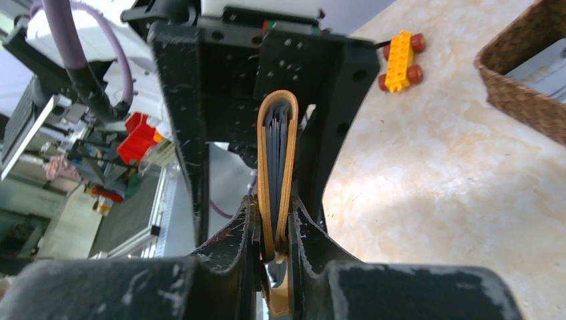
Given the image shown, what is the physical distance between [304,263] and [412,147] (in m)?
0.377

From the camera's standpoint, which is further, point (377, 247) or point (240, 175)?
point (240, 175)

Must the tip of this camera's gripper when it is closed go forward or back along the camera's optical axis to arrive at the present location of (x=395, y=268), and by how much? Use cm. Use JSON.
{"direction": "back", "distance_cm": 11.6}

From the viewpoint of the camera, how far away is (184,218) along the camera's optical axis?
0.743 m

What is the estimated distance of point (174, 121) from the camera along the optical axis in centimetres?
14.7

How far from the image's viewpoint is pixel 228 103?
0.543 ft

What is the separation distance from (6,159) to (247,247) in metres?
0.932

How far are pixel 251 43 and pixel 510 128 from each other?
33.4 cm

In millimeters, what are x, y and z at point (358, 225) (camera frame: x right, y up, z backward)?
(106, -89, -403)

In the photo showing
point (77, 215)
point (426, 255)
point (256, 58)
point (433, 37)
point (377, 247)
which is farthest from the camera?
point (77, 215)

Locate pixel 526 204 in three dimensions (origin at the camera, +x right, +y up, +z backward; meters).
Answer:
(0.245, -0.043, -0.287)

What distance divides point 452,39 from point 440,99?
0.109 metres

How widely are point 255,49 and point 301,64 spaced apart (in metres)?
0.023

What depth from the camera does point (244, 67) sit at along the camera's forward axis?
0.483 feet

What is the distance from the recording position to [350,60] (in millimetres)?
135

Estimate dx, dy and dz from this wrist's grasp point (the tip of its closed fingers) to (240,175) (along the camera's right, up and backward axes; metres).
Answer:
(-0.092, -0.009, -0.500)

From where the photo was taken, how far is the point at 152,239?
0.776 metres

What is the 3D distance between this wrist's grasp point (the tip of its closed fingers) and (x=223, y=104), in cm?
6.4

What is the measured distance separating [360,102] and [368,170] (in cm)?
29.5

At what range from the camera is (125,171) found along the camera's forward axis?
3.487m

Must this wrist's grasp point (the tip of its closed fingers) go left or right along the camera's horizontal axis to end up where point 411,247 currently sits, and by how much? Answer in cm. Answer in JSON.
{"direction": "right", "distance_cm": 15.7}

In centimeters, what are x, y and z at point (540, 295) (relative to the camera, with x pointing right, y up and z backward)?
(22.8, -11.8, -25.2)

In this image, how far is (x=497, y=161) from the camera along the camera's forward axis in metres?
0.320

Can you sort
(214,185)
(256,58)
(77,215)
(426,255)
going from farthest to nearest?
(77,215) > (214,185) > (426,255) > (256,58)

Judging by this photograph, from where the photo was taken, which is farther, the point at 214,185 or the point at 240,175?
the point at 214,185

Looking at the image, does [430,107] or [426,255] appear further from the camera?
[430,107]

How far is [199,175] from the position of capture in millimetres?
162
